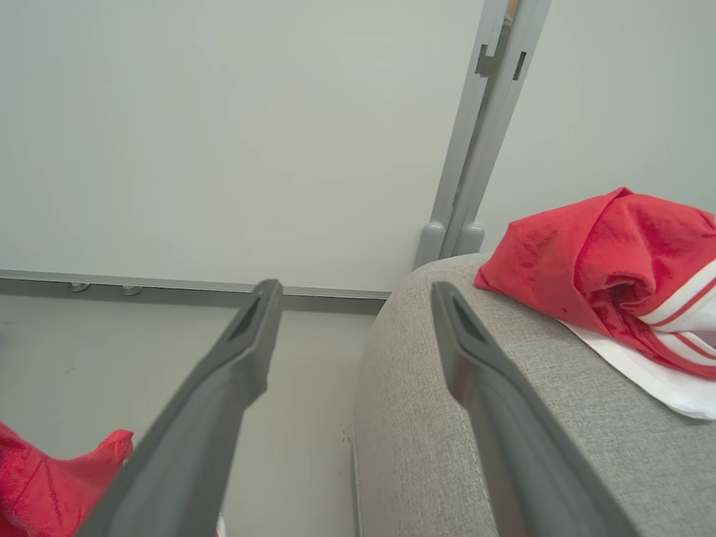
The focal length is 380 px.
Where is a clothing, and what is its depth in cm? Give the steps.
Pixel: (623, 263)
Endpoints: (641, 354), (702, 212)
Apparent size = sqrt((702 - 641)^2 + (354 - 212)^2) = 155 px
True size ≈ 9.3 cm
Distance = focal length * true size / apparent size = 380 * 9.3 / 155 = 22.8 cm
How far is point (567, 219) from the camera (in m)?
0.244
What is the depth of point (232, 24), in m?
0.432
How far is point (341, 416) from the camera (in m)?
0.508
